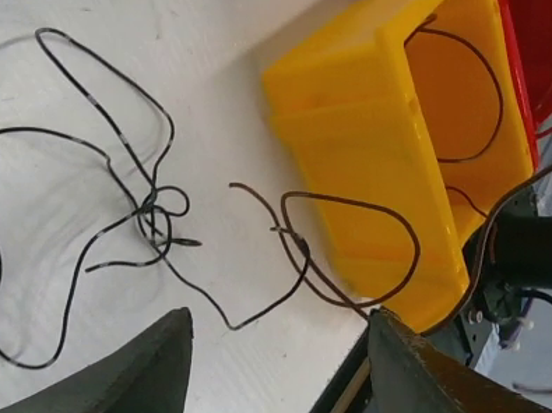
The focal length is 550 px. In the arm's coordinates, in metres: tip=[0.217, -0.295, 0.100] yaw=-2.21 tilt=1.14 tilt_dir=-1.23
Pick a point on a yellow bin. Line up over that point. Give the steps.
Yellow bin: at (375, 99)
Going straight down, the gripper lands at: (99, 299)
Offset right in the image ≈ 0.088 m
Offset up in the image ≈ 0.081 m
Image right, in the arm's axes = (cos(yaw), sin(yaw)) = (cos(-2.21), sin(-2.21)) = (-0.597, -0.803)
Image up, in the arm's axes = (-sin(yaw), cos(yaw)) = (0.803, -0.597)
Move = offset right × image right + offset up × image up = 0.088 × (-0.597, -0.803) + 0.081 × (0.803, -0.597) = (0.013, -0.119) m
Target = tip + move = (0.217, -0.295) + (0.013, -0.119) = (0.230, -0.414) m
Length of the move = √(0.013² + (-0.119)²) = 0.120 m
Lined up before moving (within 0.02 m)? 0.120 ≥ 0.02, so no
